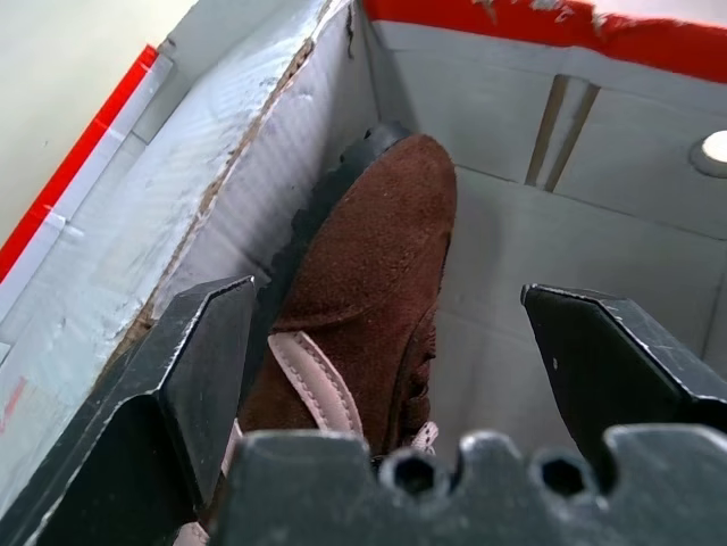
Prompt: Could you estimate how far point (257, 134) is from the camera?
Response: About 12.3 centimeters.

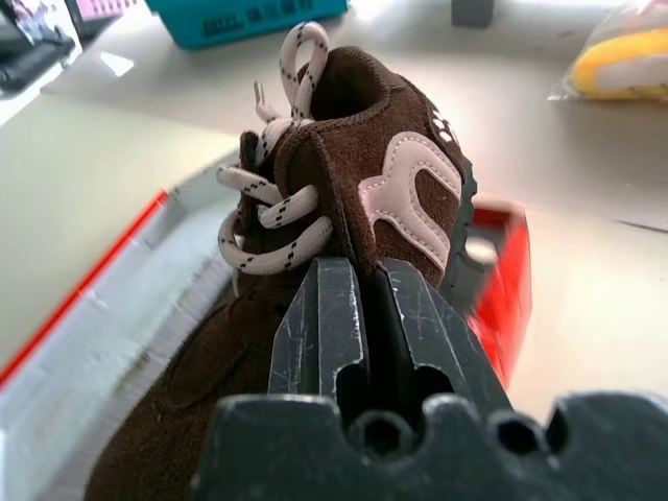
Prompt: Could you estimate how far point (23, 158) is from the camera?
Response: About 47.4 centimeters.

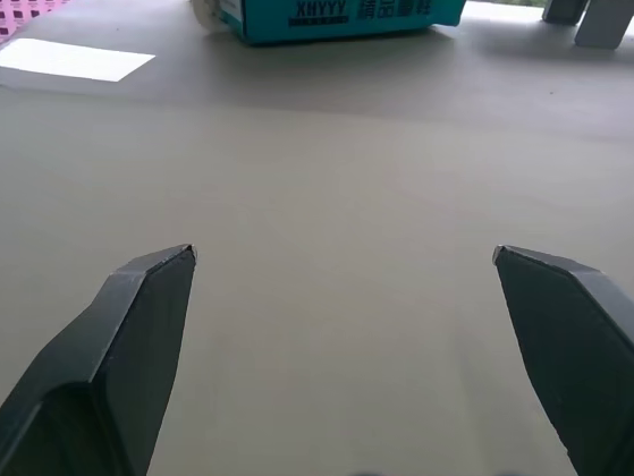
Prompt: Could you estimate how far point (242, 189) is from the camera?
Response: About 18.3 centimeters.

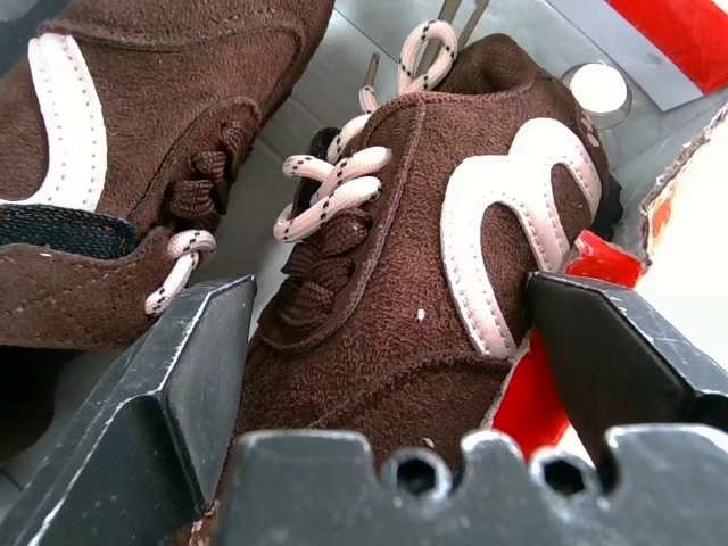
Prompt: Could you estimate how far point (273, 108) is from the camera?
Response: About 13.5 centimeters.

